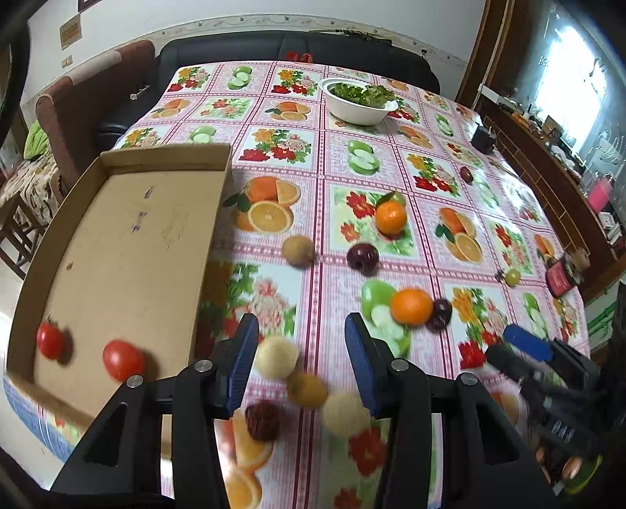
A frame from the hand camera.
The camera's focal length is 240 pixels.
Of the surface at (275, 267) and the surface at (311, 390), the surface at (311, 390) is higher.
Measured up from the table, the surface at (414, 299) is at three centimetres.
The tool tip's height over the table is six centimetres.
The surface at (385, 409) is eleven centimetres above the table.
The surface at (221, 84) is three centimetres above the table.
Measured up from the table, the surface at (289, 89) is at two centimetres.
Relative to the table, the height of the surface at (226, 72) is five centimetres.
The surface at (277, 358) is three centimetres above the table.
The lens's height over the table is eighteen centimetres.
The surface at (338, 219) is zero centimetres above the table.
